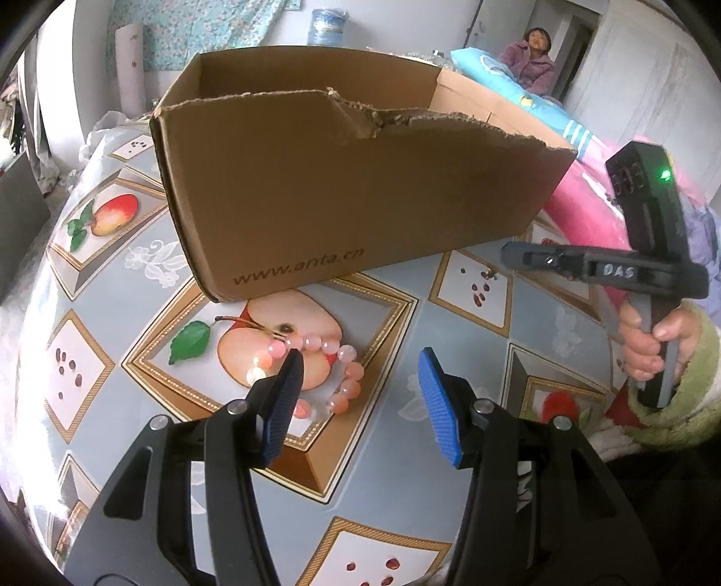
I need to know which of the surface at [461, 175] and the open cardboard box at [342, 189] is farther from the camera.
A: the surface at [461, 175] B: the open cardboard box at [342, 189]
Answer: A
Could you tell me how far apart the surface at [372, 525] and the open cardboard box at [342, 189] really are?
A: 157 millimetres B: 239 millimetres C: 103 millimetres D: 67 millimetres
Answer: A
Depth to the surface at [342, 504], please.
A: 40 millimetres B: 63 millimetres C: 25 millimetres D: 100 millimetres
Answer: D
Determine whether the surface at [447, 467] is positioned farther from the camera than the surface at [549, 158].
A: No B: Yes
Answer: A
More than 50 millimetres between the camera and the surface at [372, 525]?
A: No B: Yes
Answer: B
